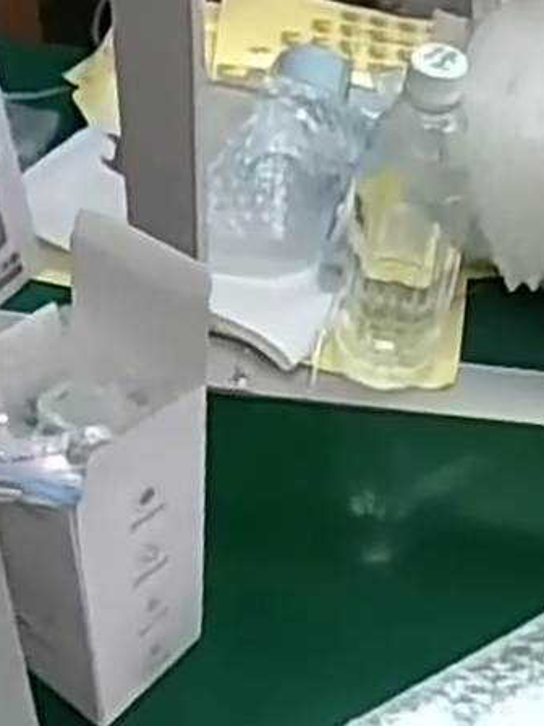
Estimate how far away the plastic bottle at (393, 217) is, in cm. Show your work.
Edge pixels: (439, 43), (380, 389)
True span ≈ 19.7 cm
Span in pixels = √((439 - 380)² + (389 - 43)²) = 351 px
Focal length ≈ 1260 px
Depth = focal length · true span / span in pixels = 1260 · 19.7 / 351 = 70.7 cm
